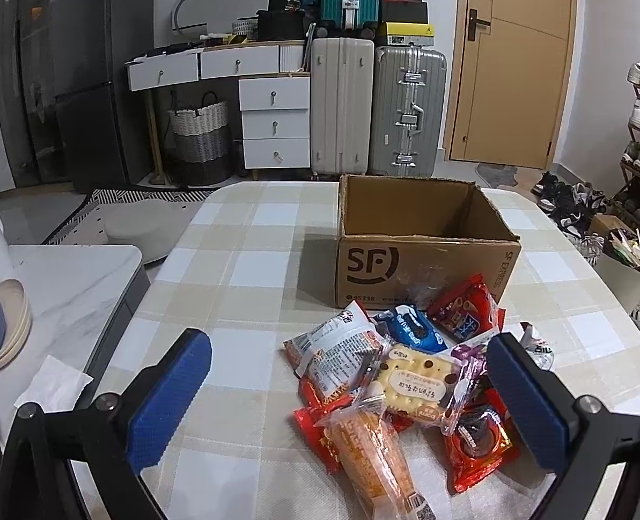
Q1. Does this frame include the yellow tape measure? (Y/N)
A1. N.

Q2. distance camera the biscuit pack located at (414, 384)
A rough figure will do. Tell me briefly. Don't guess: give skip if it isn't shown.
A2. The camera is 11in from the biscuit pack located at (414, 384).

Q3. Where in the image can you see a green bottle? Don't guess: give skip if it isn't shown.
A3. skip

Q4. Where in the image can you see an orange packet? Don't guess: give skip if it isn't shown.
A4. (379, 459)

